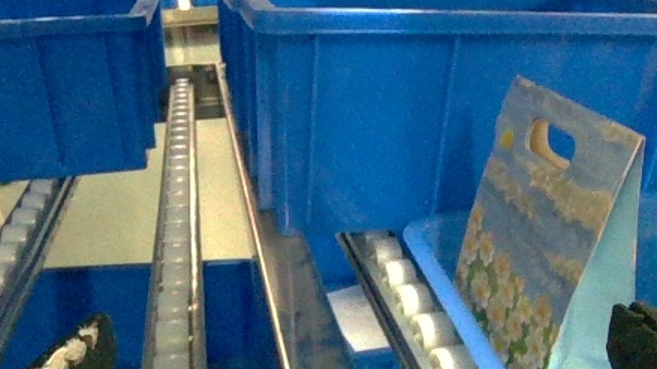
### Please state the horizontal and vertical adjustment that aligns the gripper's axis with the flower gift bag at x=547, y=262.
right: 110 mm, down: 120 mm

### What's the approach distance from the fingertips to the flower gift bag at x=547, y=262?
about 176 mm

